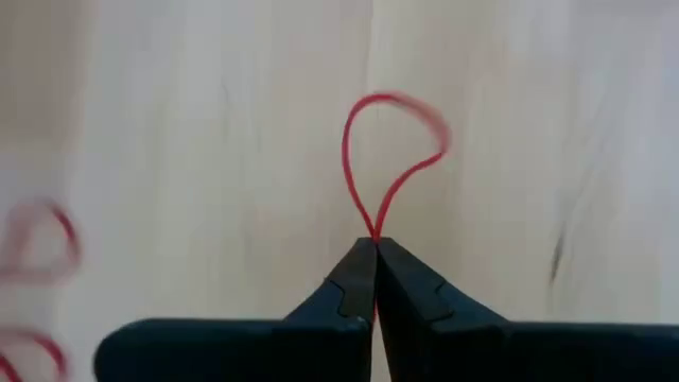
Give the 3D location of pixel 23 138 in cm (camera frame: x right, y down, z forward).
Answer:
(-15.7, -2.7, 16.7)

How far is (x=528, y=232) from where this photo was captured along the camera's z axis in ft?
0.525

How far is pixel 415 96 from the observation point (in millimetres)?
163

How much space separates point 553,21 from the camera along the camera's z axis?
0.163m

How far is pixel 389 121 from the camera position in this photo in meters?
0.163

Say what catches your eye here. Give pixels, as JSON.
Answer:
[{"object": "red rubber band", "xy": [347, 159]}]

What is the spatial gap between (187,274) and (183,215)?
0.028 meters

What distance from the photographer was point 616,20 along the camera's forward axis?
162 millimetres

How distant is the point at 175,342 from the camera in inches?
1.36

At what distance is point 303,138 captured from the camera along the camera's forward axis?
0.164 metres

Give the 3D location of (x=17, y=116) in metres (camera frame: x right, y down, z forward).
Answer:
(-0.160, -0.039, 0.168)

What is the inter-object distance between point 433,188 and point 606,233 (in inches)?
3.29

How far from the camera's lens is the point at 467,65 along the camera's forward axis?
16.3 centimetres

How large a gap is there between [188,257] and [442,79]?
0.148 m

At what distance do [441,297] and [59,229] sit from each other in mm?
185
